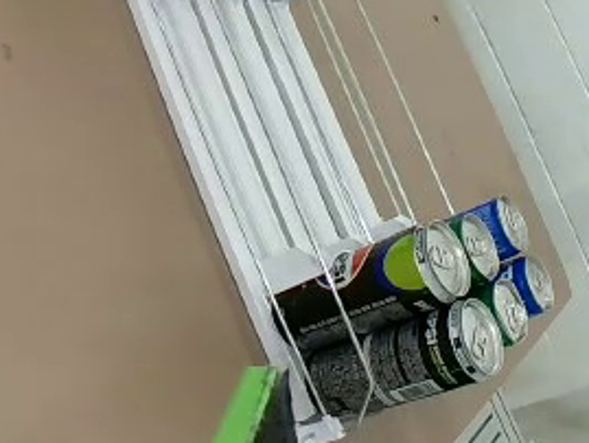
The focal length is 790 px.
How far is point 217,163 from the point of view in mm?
592

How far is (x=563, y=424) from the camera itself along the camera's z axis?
81.59 inches

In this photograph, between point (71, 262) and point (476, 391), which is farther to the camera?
point (476, 391)

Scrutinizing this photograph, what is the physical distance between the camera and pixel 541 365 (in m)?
2.081

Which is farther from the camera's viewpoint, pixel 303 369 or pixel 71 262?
pixel 303 369

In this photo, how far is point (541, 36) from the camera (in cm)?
190.8

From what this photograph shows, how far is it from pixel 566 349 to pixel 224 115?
1.669 metres

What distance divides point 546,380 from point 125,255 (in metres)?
1.815

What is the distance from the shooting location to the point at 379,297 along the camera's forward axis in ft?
1.681

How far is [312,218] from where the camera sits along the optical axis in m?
0.660

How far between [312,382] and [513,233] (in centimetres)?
20.9

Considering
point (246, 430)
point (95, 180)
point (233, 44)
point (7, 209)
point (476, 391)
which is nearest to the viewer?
point (246, 430)

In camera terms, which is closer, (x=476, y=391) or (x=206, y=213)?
(x=206, y=213)

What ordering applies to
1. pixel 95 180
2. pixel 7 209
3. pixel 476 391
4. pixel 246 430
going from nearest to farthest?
1. pixel 246 430
2. pixel 7 209
3. pixel 95 180
4. pixel 476 391

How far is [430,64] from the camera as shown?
99.9 cm

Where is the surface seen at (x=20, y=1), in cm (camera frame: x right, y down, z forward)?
(-18.5, -14.1, 49.6)

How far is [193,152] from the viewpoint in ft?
1.868

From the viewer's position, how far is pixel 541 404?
6.892 feet

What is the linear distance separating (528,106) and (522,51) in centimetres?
14.3

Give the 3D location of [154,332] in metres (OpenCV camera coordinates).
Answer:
(-0.089, 0.070, 0.495)

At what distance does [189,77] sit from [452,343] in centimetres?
28.1

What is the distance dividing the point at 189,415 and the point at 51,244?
13.6cm

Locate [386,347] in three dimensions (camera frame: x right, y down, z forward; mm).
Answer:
(60, 84, 522)
